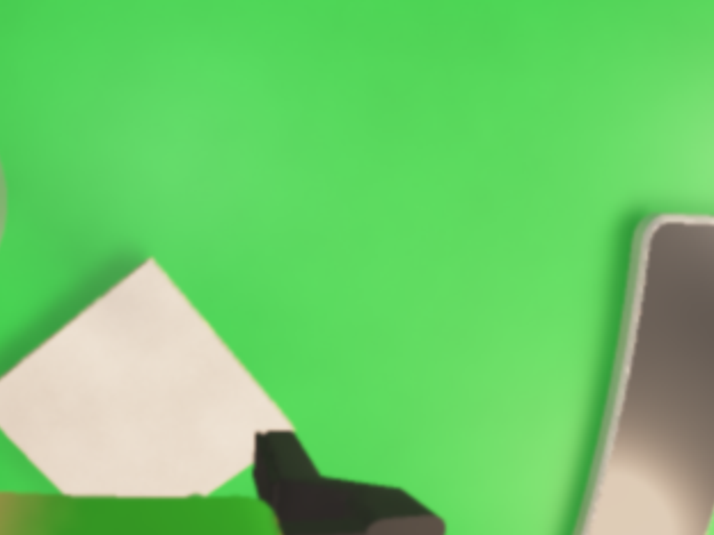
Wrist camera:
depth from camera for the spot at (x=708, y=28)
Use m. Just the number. 0.217
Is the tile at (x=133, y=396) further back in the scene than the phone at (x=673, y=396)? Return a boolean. False
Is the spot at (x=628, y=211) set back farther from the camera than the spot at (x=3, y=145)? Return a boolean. True
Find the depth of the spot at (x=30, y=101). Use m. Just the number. 0.167
